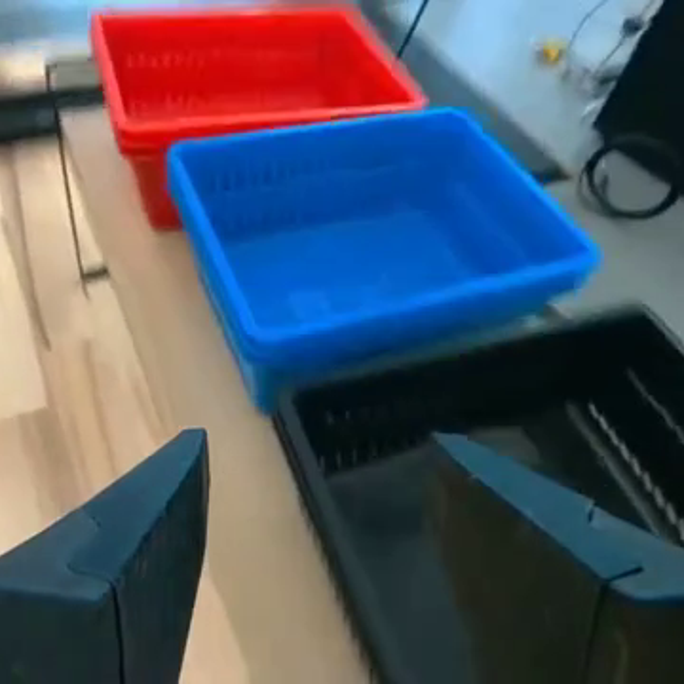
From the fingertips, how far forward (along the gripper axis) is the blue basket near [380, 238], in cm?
About 22.6 cm

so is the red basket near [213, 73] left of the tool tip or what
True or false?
True

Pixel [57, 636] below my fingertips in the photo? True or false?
True

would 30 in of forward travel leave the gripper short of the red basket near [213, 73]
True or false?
False

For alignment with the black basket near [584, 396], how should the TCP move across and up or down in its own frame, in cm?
12.4 cm right / 5.6 cm down

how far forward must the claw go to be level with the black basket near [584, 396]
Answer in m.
About 0.140 m

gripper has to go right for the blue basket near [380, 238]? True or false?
True

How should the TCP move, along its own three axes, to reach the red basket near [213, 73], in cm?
4.5 cm left / 8.1 cm up / 32.7 cm forward

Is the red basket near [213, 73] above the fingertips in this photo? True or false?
True

